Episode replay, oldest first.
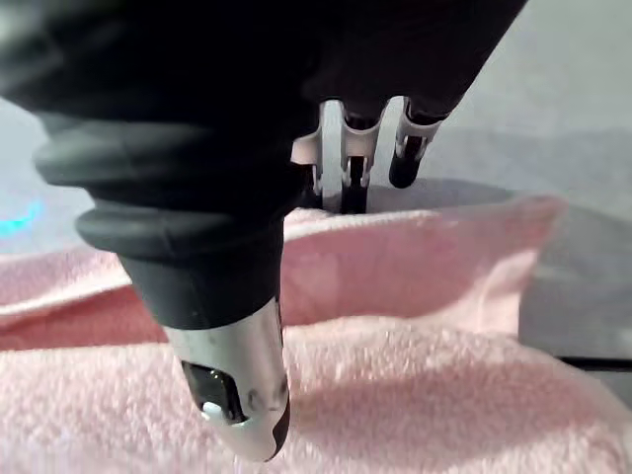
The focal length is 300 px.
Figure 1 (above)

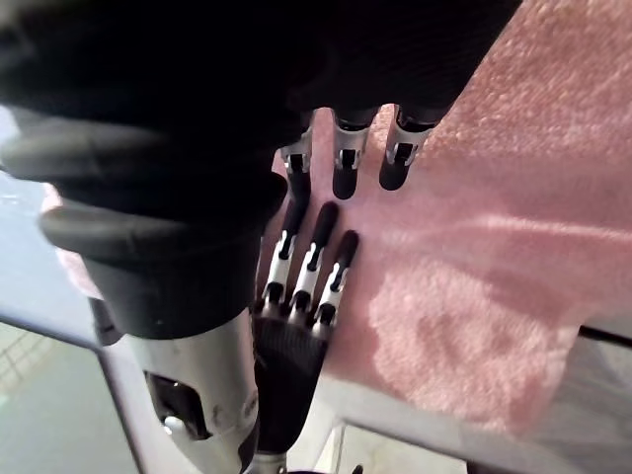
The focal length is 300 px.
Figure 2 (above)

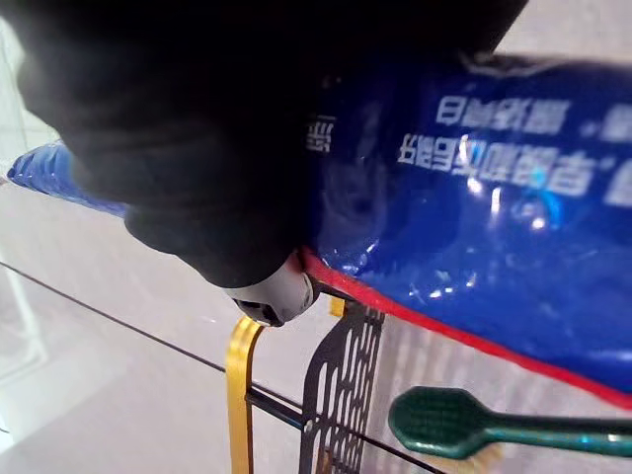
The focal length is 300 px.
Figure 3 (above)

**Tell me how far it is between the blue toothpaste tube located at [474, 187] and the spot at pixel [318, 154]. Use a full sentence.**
Between the blue toothpaste tube located at [474, 187] and the spot at pixel [318, 154], the distance is 3.1 centimetres.

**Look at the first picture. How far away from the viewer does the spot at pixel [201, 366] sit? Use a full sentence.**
Judging by eye, the spot at pixel [201, 366] is 6.9 centimetres from the camera.

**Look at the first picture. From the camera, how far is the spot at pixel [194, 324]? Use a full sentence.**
From the lens, the spot at pixel [194, 324] is about 6.6 centimetres away.

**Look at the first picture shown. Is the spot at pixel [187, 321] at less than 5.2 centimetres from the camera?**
no

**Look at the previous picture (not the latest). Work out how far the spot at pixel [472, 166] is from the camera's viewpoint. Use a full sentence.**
Measured from the camera, the spot at pixel [472, 166] is 20.2 centimetres away.

